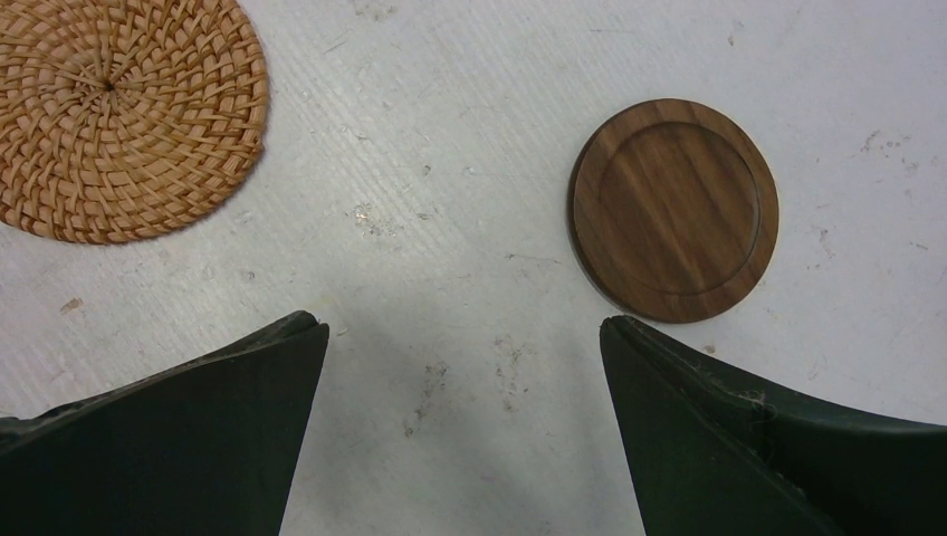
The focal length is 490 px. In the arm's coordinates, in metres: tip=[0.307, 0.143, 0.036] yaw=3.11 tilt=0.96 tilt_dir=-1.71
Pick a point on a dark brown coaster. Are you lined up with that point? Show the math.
Dark brown coaster: at (676, 207)
Where the gripper would land if it went straight down: (448, 323)
Gap right in the picture: about 0.090 m
Gap up in the picture: about 0.046 m
Picture right, in the arm's axes = (cos(yaw), sin(yaw)) = (cos(3.11), sin(3.11)) = (-1.000, 0.032)
Picture up, in the arm's axes = (-sin(yaw), cos(yaw)) = (-0.032, -1.000)
Move = gap right * picture right + gap up * picture up = 0.090 * (-1.000, 0.032) + 0.046 * (-0.032, -1.000) = (-0.091, -0.043) m
Target = tip + move = (0.307, 0.143) + (-0.091, -0.043) = (0.216, 0.100) m
Length of the move = sqrt((-0.091)^2 + (-0.043)^2) = 0.101 m
Lined up (within 0.02 m)? 0.101 >= 0.02, so no
